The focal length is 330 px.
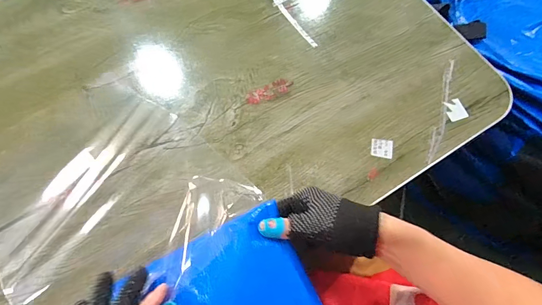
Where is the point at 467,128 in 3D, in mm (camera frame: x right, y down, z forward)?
(284, -35, 471)

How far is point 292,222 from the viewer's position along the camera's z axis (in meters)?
0.337

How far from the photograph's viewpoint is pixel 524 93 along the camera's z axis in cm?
51.0

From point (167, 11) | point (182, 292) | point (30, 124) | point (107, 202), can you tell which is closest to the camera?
point (182, 292)

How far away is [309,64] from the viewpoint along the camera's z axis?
0.504 metres

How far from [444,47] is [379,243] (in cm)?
37.4

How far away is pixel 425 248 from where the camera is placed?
31.8 cm

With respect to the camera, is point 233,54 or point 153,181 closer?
point 153,181

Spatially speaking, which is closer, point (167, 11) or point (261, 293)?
point (261, 293)

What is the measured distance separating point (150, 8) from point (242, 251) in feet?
1.415

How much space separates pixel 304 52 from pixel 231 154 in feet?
0.667

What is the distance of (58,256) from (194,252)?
0.165m

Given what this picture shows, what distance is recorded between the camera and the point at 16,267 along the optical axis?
0.350m

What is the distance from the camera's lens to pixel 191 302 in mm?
308

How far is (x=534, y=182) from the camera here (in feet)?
1.834

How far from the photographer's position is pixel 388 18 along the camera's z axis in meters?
0.542

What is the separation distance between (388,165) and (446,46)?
0.243 metres

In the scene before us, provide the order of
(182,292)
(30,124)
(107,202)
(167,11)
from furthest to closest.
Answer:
(167,11) > (30,124) > (107,202) > (182,292)

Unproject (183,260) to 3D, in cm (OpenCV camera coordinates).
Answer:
(-8.9, 10.9, 32.9)

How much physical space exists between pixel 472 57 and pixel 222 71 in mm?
400

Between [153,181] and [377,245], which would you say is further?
[153,181]

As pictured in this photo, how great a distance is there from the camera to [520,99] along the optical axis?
51.4cm

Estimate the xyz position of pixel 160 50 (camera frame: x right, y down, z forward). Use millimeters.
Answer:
(-172, -158, 506)
